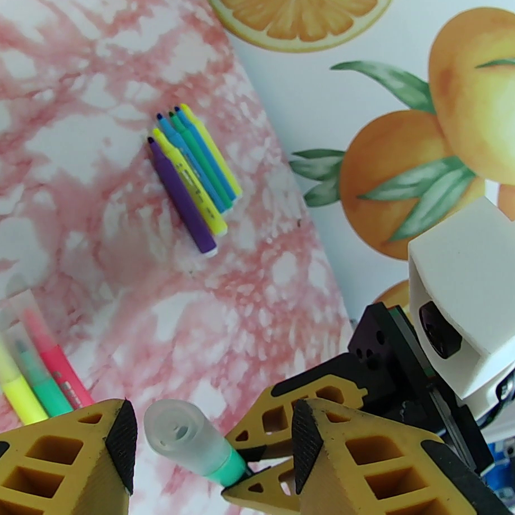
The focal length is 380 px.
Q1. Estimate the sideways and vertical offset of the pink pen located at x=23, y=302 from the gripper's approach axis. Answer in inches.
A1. 3.8 in left; 1.6 in down.

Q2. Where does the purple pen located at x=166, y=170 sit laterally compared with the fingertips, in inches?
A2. 1.0 in left.

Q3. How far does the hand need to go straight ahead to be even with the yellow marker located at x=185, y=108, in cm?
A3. 34.9 cm.

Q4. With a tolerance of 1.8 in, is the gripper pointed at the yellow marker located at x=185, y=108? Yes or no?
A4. Yes.

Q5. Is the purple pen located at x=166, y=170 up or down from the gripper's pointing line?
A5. Down.

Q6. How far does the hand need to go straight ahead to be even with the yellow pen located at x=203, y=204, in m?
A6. 0.270 m.

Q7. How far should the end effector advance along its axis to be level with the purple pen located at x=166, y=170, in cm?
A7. 26.3 cm.

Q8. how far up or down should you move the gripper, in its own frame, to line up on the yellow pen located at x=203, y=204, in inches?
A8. 2.4 in down.

